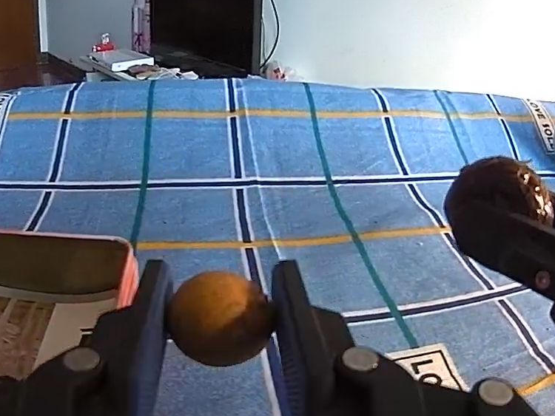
Prompt: When the small round brown fruit @ [221, 318] is moved to the open pink tin @ [12, 246], does it go right or left in the photo?
Response: left

Prompt: With the gripper fingers opening to 46 mm, is the small round brown fruit @ [221, 318] narrow enough to fit between them?
Response: yes

Prompt: To get the small round brown fruit @ [221, 318] over to the open pink tin @ [12, 246], would it have to move closer to the camera or farther from the camera?
Response: farther

